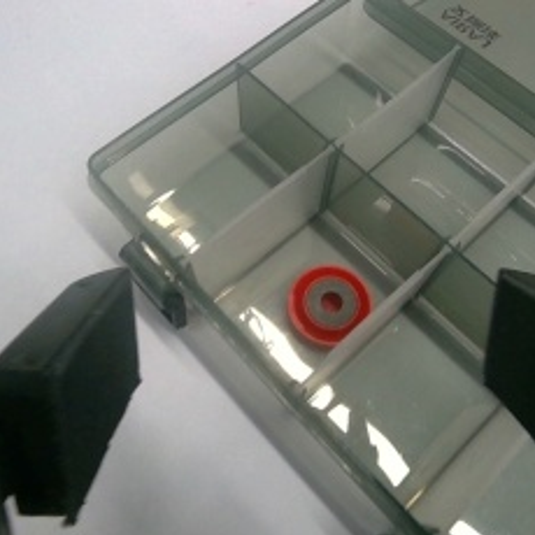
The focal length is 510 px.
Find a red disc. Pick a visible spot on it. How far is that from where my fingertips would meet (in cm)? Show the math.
Where the fingertips would meet: pixel (304, 308), depth ≈ 11.2 cm
Red disc: pixel (329, 294), depth ≈ 17.9 cm
Ahead = object depth − fingertip depth = 17.9 − 11.2 = 6.7 cm
Right of the fingertips ≈ 1.4 cm
Down from the fingertips ≈ -0.1 cm
Distance = √(ahead² + right² + down²) = √(6.7² + 1.4² + (-0.1)²) = 6.8 cm
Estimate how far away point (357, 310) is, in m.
0.176
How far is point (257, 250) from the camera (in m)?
0.178
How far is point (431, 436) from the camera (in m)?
0.168
